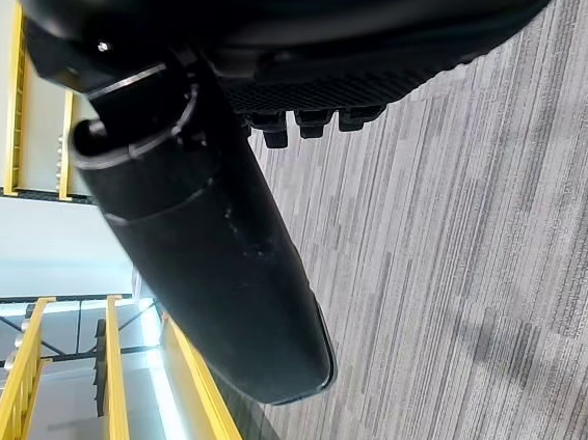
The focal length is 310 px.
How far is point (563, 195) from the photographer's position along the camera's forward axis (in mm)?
530

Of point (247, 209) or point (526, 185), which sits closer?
point (247, 209)

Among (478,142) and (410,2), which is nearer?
(410,2)

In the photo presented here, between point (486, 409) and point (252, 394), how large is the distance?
69.7 centimetres

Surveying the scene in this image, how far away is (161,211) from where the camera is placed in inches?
2.29

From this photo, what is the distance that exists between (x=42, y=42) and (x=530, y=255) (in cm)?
68.4

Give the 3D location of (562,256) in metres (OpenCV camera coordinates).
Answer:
(0.427, 0.059, 0.526)

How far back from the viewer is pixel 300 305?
8.0 cm

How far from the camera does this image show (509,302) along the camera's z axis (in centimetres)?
58.3

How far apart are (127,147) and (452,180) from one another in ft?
2.427

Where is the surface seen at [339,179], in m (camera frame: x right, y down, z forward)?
(0.141, -0.134, 1.016)

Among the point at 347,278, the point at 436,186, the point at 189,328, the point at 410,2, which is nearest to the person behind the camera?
the point at 410,2

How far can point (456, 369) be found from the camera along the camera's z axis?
0.652m

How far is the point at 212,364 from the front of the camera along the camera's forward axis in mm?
82

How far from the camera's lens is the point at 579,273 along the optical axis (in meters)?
0.506

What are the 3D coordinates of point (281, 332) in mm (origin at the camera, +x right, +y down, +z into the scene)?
(-4, 28, 78)

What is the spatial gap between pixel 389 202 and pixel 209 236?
0.820m

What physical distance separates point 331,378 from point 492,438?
694 mm

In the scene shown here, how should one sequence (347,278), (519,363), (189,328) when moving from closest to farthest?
(189,328) → (519,363) → (347,278)

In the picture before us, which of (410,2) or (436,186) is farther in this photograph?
(436,186)

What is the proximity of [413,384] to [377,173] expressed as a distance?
0.524 m

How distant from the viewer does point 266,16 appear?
0.050 m

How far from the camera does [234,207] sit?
0.062 metres
